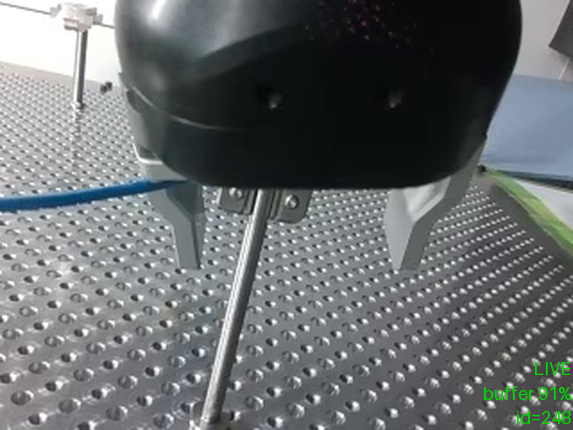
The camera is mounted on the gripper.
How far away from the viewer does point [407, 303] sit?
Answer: Approximately 38.2 cm
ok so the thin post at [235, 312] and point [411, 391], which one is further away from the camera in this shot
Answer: Point [411, 391]
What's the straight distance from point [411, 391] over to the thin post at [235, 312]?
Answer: Approximately 13.4 cm
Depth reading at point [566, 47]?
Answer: Approximately 138.2 cm
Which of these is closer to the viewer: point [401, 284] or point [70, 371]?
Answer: Point [70, 371]
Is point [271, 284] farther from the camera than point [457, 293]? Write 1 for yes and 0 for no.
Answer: 0
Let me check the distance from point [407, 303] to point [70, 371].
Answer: Approximately 23.0 cm
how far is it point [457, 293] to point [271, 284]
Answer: Approximately 15.0 cm
